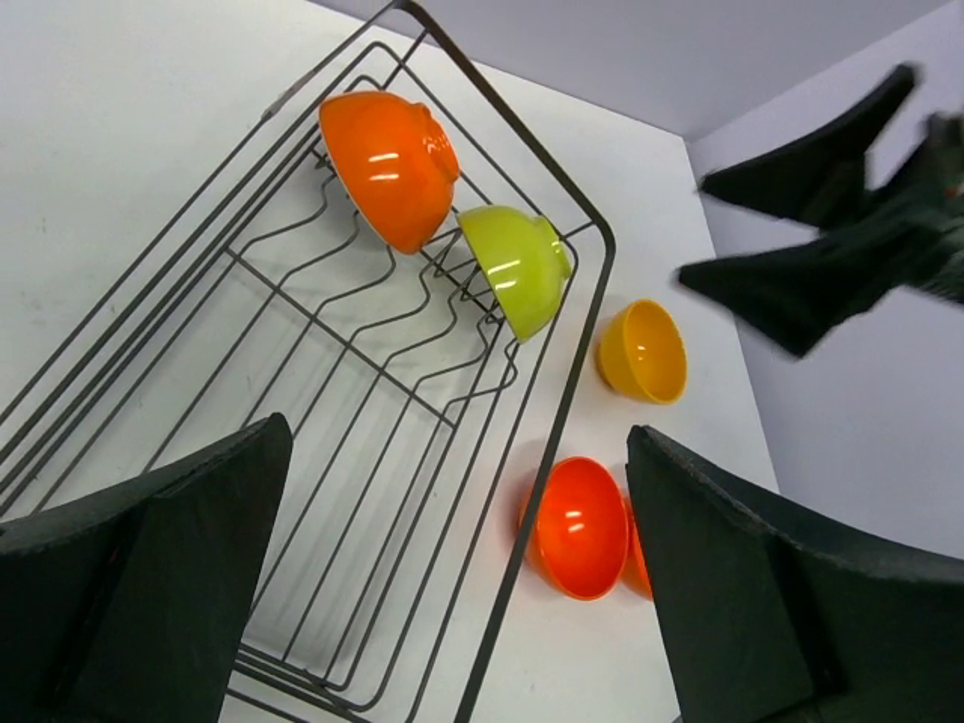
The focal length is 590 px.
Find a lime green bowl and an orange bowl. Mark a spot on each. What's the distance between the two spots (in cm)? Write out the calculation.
Lime green bowl: pixel (517, 247), depth: about 40.8 cm
Orange bowl: pixel (389, 151), depth: about 35.9 cm
Gap in the image plane: about 9.5 cm
Depth gap = 40.8 - 35.9 = 4.9 cm
Distance = sqrt(gap in the image plane^2 + depth gap^2) = sqrt(9.5^2 + 4.9^2) = 10.7 cm
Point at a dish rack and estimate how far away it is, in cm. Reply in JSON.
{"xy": [265, 302], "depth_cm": 39.6}
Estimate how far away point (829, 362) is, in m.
0.818
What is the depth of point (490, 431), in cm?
50.6
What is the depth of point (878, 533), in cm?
79.4
